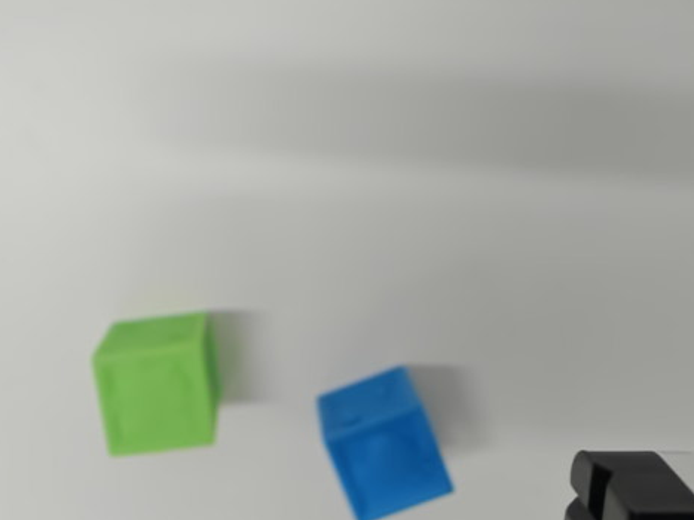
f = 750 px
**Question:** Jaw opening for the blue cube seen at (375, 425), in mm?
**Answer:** Approximately 52 millimetres.

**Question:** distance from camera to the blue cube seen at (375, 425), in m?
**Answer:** I'd say 0.384 metres.

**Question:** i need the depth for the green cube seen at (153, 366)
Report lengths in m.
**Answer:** 0.367 metres, roughly.

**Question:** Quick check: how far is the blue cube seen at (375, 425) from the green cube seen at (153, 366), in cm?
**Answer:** Just about 11.6 centimetres.

